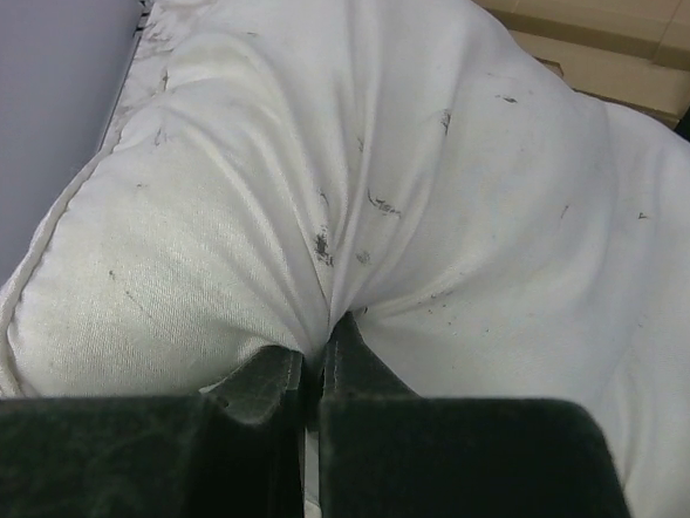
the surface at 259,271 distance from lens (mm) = 102
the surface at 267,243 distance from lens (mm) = 105
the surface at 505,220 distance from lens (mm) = 149
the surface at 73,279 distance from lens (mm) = 102
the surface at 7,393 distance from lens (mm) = 98
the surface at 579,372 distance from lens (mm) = 155
